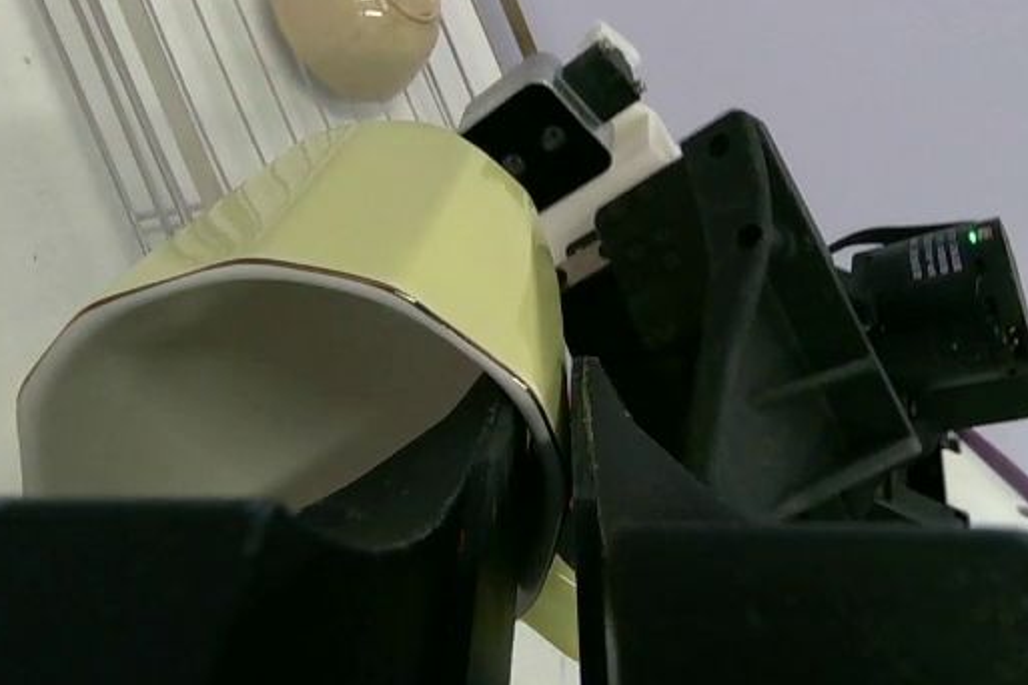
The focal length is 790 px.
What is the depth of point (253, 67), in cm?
49.7
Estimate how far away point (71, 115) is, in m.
0.394
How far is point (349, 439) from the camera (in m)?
0.163
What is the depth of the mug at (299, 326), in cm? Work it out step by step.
Actual size ≈ 6.8 cm
Opposite edges: (116, 284), (561, 387)
Apparent size = √((561 − 116)² + (387 − 284)²) = 457 px
Depth = focal length × actual size / apparent size = 790 × 6.8 / 457 = 11.8 cm
